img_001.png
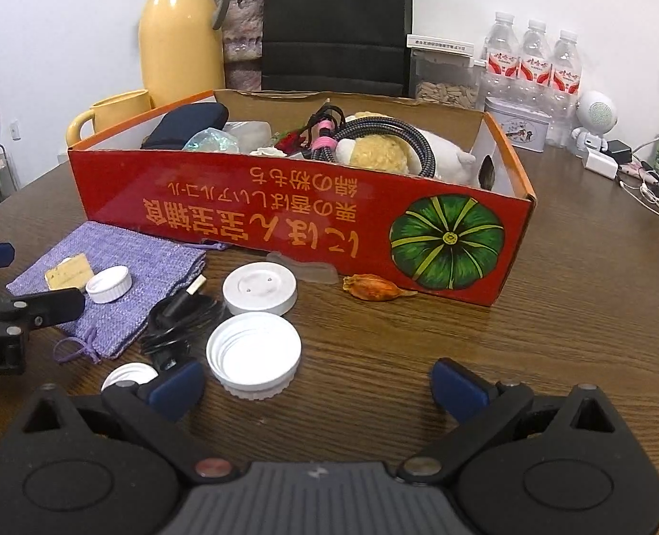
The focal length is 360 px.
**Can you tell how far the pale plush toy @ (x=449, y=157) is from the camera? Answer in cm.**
28.2 centimetres.

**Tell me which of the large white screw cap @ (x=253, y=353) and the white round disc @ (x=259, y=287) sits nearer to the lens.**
The large white screw cap.

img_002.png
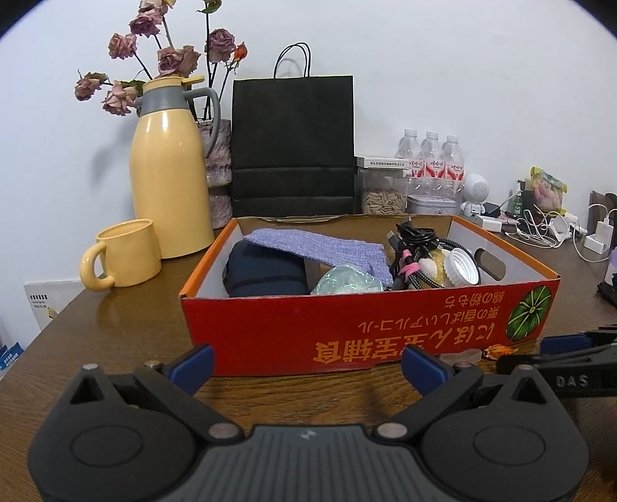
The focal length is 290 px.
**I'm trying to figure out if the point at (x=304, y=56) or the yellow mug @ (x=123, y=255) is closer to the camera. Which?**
The yellow mug @ (x=123, y=255).

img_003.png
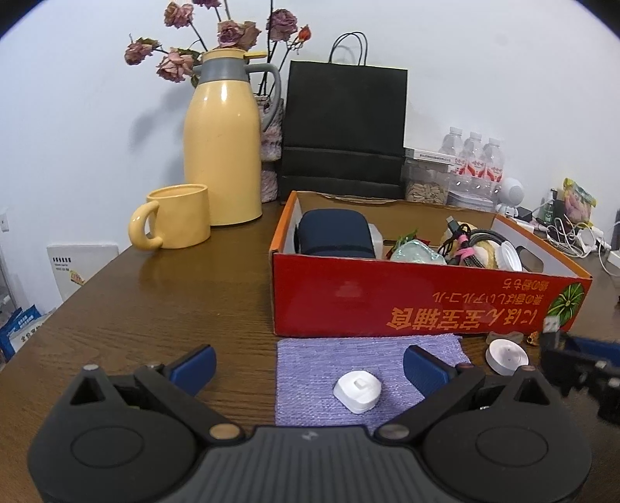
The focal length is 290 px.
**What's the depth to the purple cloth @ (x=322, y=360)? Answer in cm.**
19.5 centimetres.

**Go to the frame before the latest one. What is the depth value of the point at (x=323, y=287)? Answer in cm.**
22.2 centimetres.

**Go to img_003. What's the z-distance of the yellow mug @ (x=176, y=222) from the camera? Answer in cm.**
35.4 centimetres.

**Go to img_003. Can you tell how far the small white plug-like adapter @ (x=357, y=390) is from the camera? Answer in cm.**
16.4 centimetres.

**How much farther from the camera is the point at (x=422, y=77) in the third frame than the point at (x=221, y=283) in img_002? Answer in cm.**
29.8 centimetres.

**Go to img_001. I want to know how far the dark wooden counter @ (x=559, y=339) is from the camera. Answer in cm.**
17.2 centimetres.

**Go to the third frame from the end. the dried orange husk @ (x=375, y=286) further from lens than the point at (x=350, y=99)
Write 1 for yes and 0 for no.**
0

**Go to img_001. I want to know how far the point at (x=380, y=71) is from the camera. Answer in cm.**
50.7 centimetres.

